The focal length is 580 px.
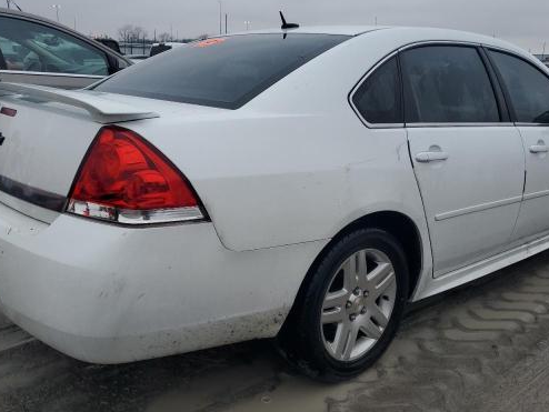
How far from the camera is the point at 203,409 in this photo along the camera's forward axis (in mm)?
2318

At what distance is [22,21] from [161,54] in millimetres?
2119

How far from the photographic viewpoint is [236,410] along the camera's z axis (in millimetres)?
2317

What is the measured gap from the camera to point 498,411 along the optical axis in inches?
92.3

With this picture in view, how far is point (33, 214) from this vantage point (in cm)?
204

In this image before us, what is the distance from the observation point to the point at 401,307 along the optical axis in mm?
2681

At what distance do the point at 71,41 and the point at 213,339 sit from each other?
12.8ft

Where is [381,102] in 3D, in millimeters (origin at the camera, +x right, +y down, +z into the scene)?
(471, -454, 2517)

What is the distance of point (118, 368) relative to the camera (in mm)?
2567

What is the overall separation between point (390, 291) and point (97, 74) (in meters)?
3.70

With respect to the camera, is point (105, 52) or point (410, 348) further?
point (105, 52)

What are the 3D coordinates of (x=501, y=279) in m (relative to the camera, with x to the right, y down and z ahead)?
(1.51, 0.49, 3.80)

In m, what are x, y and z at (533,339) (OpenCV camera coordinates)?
(1.35, 0.69, 2.97)

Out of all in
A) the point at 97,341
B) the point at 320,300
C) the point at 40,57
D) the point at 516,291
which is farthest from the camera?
the point at 40,57

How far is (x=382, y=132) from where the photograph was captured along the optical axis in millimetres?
2439

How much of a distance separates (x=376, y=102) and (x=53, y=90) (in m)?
1.32

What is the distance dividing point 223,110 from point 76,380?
1300mm

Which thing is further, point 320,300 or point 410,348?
point 410,348

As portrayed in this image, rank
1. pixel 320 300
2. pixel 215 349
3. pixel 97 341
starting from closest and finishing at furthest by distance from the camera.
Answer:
pixel 97 341
pixel 320 300
pixel 215 349

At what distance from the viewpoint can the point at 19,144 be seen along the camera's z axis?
7.14ft

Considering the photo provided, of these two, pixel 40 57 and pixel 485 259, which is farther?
pixel 40 57

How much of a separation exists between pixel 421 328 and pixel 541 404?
30.4 inches

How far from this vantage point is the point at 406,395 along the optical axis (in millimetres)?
2443
